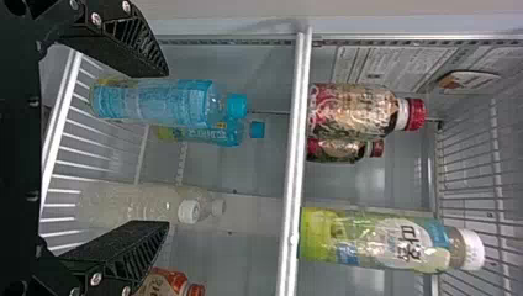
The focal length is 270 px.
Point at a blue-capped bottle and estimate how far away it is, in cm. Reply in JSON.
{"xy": [184, 102], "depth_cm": 32.3}
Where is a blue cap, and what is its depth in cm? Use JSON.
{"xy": [237, 100], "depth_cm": 33.7}
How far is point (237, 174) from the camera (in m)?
0.63
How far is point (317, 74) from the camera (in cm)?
41.4
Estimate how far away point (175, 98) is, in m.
0.32
